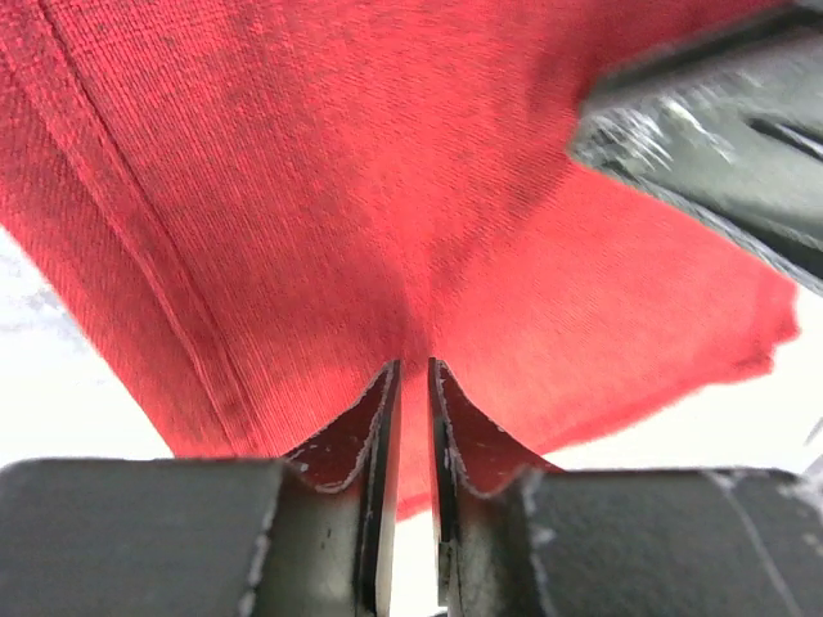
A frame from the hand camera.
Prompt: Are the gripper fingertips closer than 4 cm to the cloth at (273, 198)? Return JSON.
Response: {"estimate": false}

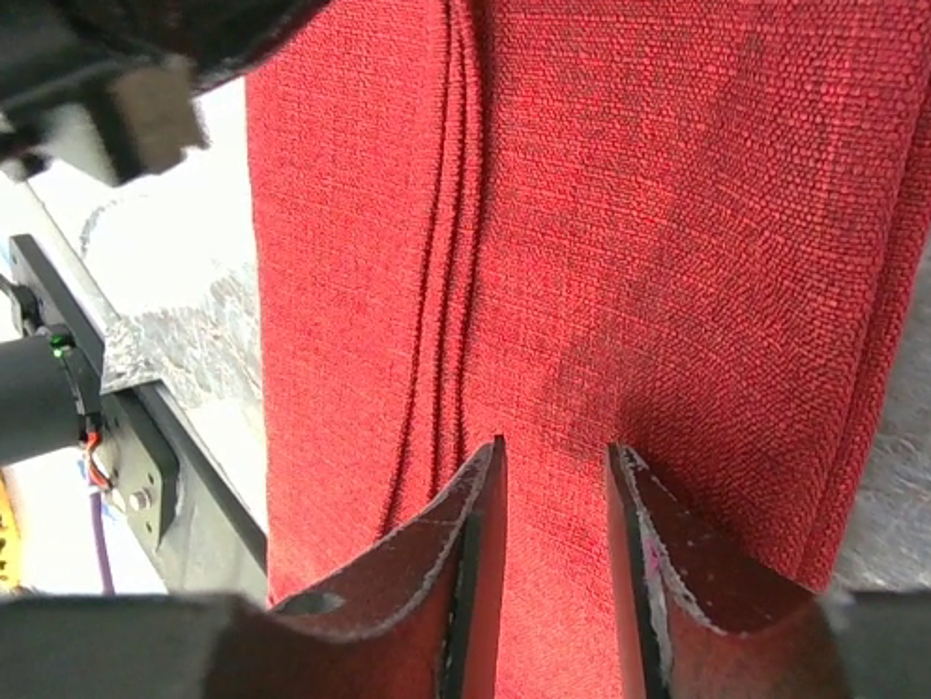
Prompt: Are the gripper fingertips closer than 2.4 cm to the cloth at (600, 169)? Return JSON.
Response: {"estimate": false}

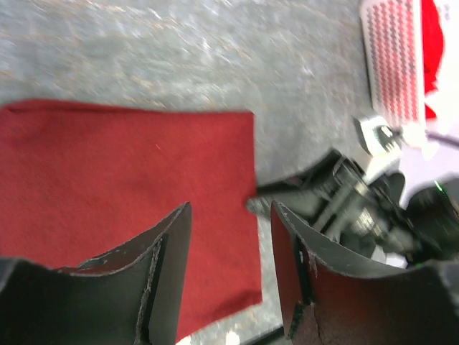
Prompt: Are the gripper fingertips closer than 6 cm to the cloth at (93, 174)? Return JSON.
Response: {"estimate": false}

